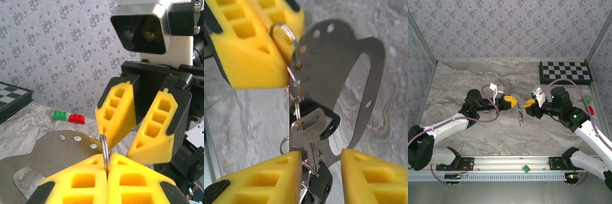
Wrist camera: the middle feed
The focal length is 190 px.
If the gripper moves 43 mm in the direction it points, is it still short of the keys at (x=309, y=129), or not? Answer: No.
